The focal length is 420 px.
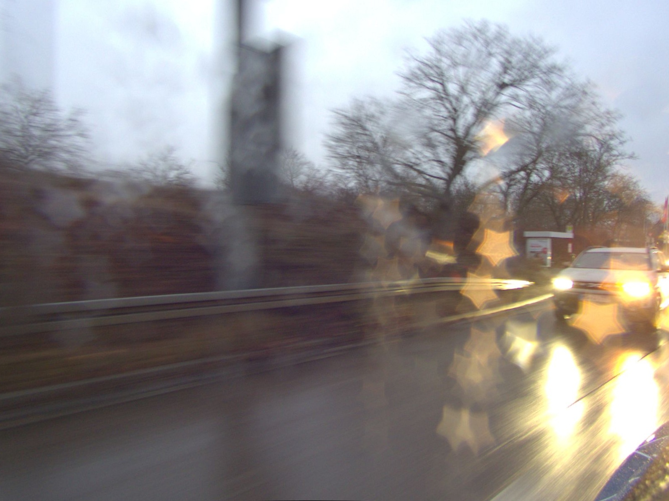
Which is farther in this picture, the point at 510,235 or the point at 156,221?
the point at 510,235

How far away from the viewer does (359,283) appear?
7.70 m

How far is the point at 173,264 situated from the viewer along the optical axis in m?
7.50

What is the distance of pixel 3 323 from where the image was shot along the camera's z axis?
4132 millimetres

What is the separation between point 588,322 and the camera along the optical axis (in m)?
8.46

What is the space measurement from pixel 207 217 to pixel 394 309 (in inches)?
191

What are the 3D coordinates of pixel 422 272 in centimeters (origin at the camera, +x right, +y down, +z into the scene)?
(215, 52, 1036)

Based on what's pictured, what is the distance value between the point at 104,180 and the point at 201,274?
29.7ft

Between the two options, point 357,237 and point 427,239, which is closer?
point 357,237

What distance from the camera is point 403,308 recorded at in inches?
323

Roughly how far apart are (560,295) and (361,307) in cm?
474

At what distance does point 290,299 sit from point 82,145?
33649mm

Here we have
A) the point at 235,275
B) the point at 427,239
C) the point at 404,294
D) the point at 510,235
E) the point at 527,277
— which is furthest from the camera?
the point at 510,235

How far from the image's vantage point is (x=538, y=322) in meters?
8.87

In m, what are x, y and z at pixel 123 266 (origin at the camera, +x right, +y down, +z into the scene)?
(-3.61, 0.26, 6.95)

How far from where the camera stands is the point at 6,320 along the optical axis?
13.7 feet

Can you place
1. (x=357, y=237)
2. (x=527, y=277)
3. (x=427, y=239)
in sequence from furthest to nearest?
(x=427, y=239) > (x=527, y=277) > (x=357, y=237)

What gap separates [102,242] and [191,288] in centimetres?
190

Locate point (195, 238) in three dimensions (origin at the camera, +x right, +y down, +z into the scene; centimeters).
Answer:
(-291, -25, 856)

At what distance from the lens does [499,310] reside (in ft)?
34.8

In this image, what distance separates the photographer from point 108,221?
782cm

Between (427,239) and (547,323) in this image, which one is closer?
(547,323)

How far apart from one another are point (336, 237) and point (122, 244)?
4749 millimetres
